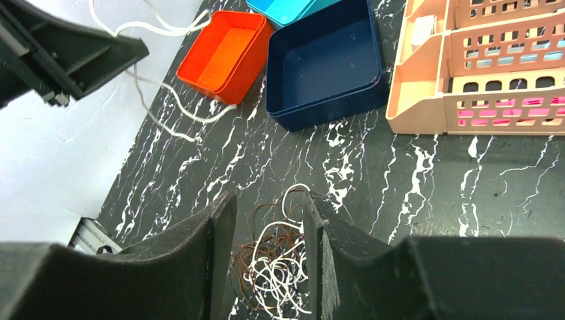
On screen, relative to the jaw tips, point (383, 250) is lower.
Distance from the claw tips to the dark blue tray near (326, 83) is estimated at 15 in.
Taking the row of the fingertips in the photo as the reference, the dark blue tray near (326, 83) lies above it.
